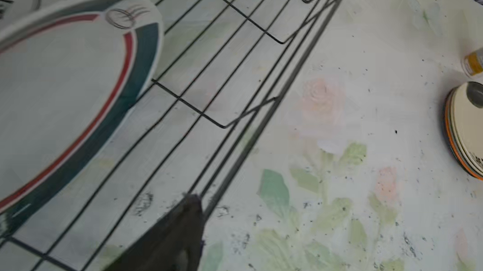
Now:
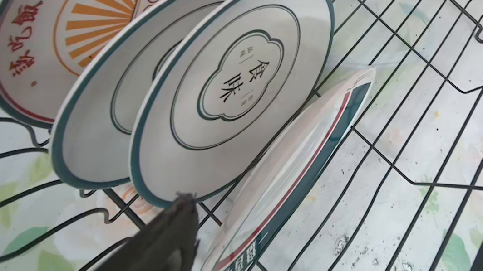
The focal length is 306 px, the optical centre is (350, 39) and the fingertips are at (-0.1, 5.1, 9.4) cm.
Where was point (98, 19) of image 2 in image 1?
out of view
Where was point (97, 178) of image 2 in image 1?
out of view
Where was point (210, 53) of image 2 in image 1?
out of view
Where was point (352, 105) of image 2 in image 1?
[144, 55]
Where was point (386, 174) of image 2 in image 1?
[195, 123]
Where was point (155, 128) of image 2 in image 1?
out of view
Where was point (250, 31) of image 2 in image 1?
out of view
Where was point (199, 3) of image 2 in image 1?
out of view
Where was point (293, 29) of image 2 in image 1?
out of view
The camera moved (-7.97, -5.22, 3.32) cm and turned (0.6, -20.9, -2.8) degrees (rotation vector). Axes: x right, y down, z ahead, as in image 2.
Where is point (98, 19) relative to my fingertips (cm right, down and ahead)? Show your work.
Same point in image 1: out of view, so can't triangulate
Depth by eye ≈ 20.2 cm
Right of the camera = (x − centre x) × depth / focal length = (98 − 350) × 20.2 / 306 = -16.6 cm
Down from the camera = (y − centre y) × depth / focal length = (19 − 39) × 20.2 / 306 = -1.3 cm
Offset = (right, down, depth) − fingertips = (-16.6, -1.3, 20.2) − (-0.1, 5.1, 9.4) = (-16.5, -6.4, 10.8) cm
Would closing now pinch that exact spot? no
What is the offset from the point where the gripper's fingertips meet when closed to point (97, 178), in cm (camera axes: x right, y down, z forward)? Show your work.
Same point in image 1: out of view, so can't triangulate
Depth by eye ≈ 18.9 cm
Right of the camera ≈ -15.6 cm
Down from the camera ≈ 8.1 cm
Offset = (right, down, depth) − fingertips = (-15.6, 8.1, 18.9) − (-0.1, 5.1, 9.4) = (-15.5, 3.0, 9.5) cm
Would closing now pinch that exact spot? no
